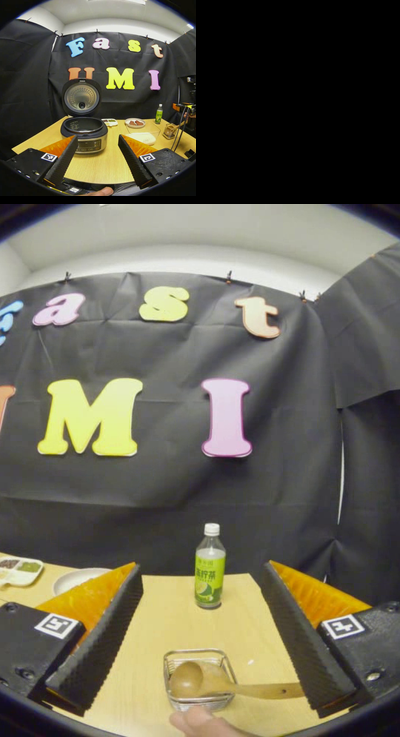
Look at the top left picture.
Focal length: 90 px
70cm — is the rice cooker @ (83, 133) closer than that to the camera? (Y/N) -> Y
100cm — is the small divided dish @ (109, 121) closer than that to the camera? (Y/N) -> Y
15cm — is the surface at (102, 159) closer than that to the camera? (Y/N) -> N
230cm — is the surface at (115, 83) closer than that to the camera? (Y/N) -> Y
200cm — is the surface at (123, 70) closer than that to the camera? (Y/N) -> Y
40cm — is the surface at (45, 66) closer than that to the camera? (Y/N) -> N
